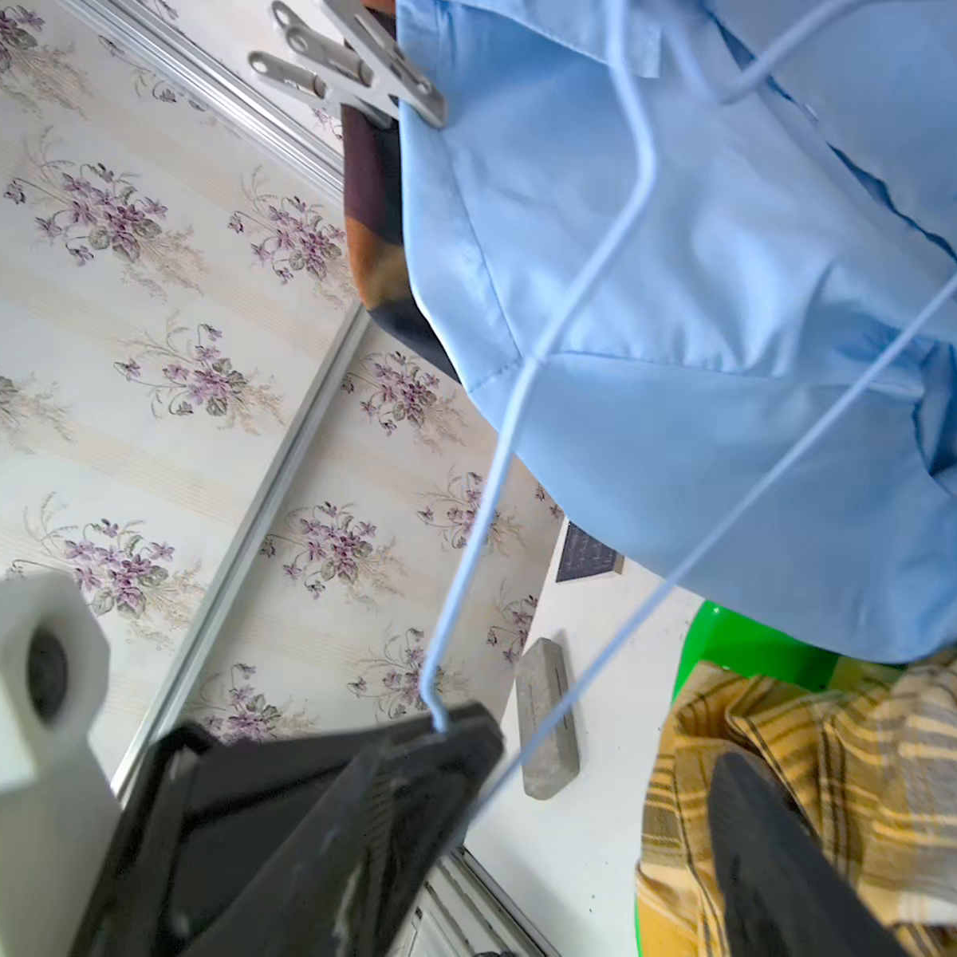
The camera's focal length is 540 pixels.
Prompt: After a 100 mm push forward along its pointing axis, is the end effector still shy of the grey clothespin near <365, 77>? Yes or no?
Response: yes

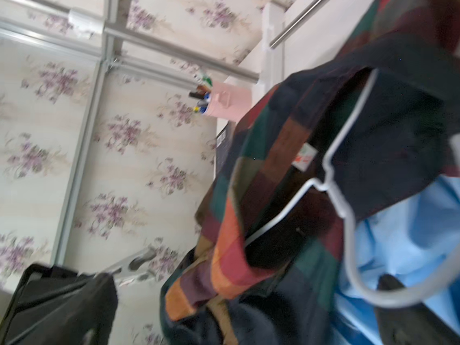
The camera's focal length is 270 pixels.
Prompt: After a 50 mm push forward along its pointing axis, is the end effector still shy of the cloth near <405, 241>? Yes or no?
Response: yes

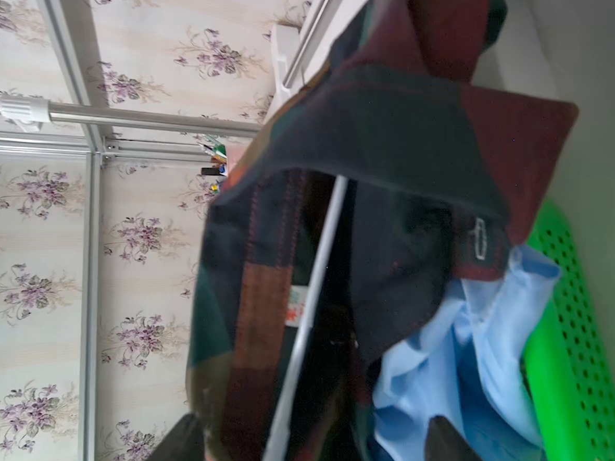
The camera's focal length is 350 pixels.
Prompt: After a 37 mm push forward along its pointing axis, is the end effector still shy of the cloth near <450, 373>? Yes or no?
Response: yes

